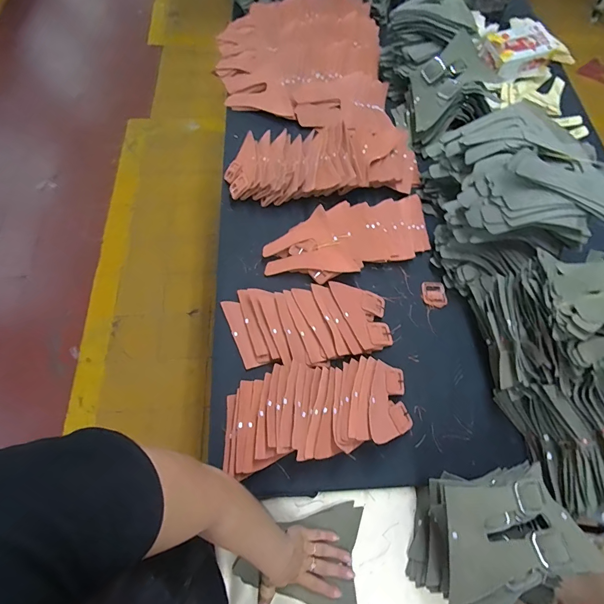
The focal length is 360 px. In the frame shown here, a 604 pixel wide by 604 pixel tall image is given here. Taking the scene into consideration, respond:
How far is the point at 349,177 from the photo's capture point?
0.794 m

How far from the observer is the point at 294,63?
96.0cm

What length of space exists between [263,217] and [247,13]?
710mm

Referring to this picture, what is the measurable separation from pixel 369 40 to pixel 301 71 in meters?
0.237

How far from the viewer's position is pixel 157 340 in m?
1.514

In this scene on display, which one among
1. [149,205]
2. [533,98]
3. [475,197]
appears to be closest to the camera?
[475,197]

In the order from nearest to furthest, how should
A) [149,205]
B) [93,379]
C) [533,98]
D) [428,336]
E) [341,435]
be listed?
[341,435] → [428,336] → [533,98] → [93,379] → [149,205]

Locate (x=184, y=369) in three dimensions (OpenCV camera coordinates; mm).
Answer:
(-480, 279, 1486)

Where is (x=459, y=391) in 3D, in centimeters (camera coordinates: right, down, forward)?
(29.1, 16.6, 65.7)

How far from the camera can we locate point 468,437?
0.617 m

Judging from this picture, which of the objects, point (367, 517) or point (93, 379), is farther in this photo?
point (93, 379)

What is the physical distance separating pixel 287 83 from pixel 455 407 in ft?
2.823

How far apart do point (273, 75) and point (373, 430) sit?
892mm

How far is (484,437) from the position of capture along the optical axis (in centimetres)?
62.1

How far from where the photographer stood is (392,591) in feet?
1.806

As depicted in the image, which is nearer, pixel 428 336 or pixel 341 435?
pixel 341 435

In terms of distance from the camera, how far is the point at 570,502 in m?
0.504

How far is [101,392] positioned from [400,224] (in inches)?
50.76

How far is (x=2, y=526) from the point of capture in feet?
0.490

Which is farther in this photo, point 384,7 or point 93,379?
point 93,379

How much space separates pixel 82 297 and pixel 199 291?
48.7 centimetres

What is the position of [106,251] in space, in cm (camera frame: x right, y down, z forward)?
(-86.5, -22.1, 163.3)

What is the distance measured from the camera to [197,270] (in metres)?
1.664
